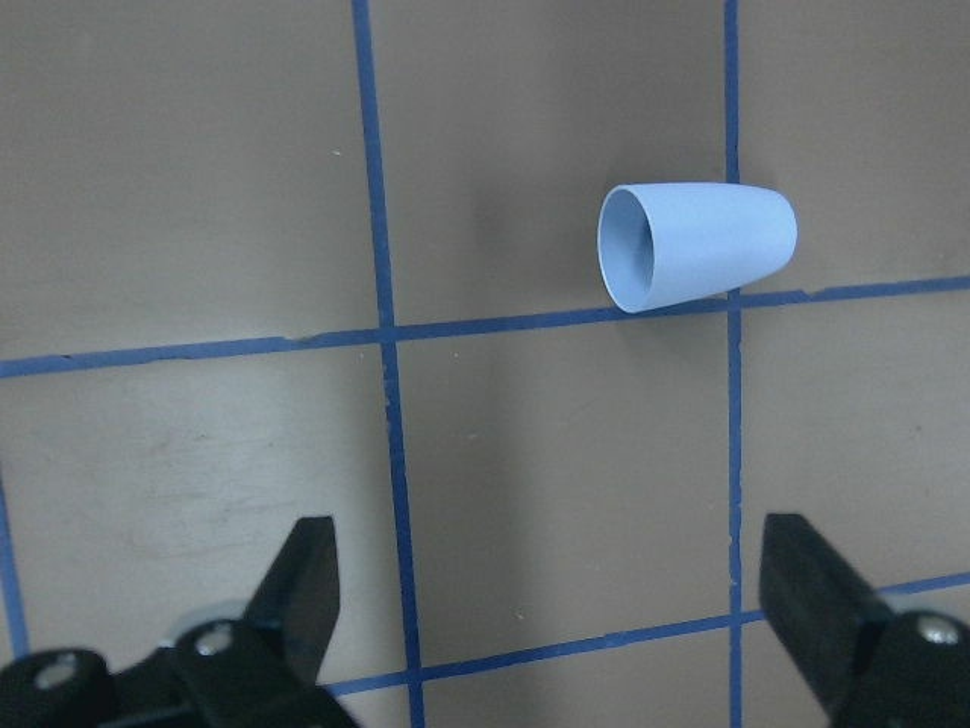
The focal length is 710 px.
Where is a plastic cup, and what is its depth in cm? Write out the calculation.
Pixel: (675, 241)
Edges: (599, 248), (794, 244)
Apparent size = √((794 − 599)² + (248 − 244)²) = 195 px
Real size ≈ 12.0 cm
Depth = focal length × real size ÷ apparent size = 710 × 12.0 ÷ 195 = 43.7 cm
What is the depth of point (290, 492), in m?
0.46
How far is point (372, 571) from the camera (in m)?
0.48
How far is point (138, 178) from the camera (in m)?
0.42
